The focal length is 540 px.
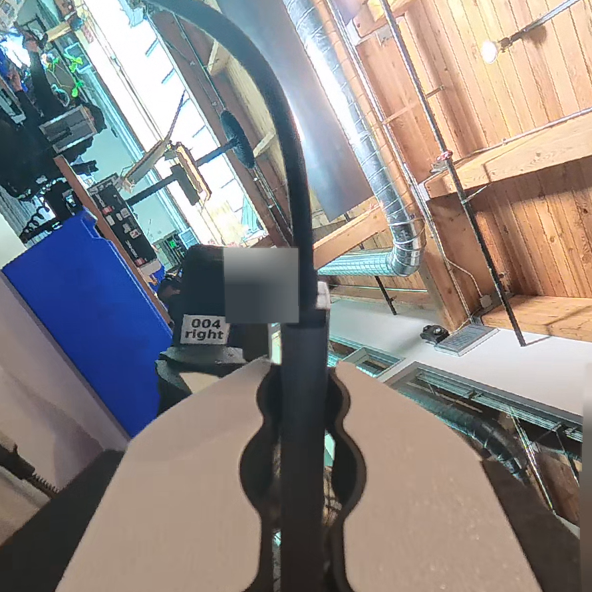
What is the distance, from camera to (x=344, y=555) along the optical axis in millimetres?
70

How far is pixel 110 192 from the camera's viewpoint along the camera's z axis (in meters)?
2.052

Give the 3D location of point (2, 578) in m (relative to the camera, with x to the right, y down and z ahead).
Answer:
(-0.039, 0.038, 0.066)

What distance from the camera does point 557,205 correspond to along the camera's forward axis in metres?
3.853

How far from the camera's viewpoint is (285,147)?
4.55 inches

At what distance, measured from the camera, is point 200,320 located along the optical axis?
436 mm

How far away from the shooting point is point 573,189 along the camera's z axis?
12.006ft

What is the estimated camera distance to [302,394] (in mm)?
118

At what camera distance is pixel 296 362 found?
4.64 inches

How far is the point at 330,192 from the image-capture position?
4775 mm
